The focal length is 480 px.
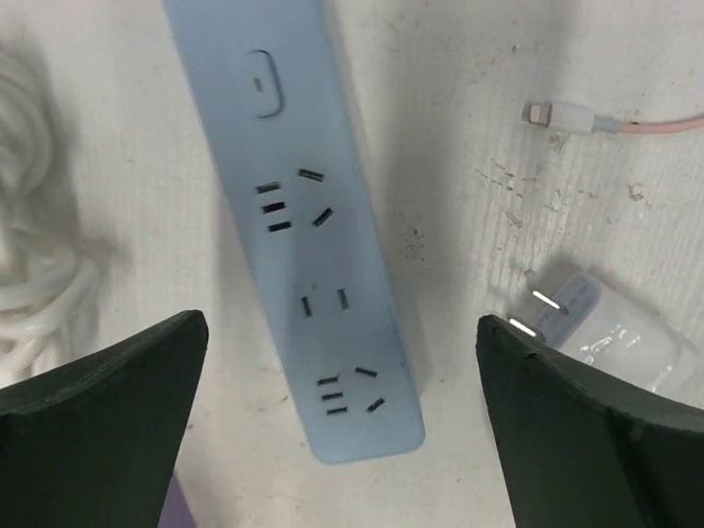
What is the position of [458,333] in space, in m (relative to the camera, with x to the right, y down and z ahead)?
(0.042, 0.028, 0.189)

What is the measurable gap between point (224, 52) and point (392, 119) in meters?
0.059

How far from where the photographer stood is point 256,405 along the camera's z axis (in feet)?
0.676

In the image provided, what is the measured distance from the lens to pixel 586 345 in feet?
0.518

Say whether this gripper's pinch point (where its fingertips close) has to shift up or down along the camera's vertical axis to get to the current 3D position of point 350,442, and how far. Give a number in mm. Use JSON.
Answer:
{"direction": "down", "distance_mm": 48}

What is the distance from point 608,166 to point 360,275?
0.096m

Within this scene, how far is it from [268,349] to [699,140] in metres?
0.176

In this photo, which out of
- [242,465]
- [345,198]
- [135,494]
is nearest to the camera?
[135,494]

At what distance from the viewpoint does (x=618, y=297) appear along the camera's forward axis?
0.521 ft

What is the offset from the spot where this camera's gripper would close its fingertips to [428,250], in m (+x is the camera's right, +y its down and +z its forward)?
(0.033, -0.024, 0.030)

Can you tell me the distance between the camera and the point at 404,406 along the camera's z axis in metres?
0.169

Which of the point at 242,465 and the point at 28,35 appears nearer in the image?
the point at 28,35

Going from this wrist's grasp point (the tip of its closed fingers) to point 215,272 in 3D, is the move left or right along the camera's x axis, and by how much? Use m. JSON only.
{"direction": "left", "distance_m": 0.050}

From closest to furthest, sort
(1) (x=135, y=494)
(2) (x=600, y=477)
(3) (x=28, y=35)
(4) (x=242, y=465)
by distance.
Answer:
(2) (x=600, y=477), (1) (x=135, y=494), (3) (x=28, y=35), (4) (x=242, y=465)

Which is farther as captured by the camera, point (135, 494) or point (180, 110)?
point (180, 110)

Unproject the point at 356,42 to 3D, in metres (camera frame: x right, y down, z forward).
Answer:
(0.002, -0.074, 0.160)

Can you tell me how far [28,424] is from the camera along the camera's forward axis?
7.1 centimetres

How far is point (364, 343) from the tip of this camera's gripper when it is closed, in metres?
0.018

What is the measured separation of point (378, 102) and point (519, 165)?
0.054 m

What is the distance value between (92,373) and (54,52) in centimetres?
13.4

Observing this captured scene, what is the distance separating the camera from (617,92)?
15.8cm

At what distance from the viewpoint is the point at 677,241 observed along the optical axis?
0.561ft

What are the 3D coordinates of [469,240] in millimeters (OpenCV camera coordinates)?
(44, -9, 177)

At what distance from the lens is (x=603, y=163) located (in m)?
0.165

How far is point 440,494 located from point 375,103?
169 mm

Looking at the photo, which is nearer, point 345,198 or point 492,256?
point 345,198

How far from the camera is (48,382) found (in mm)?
89
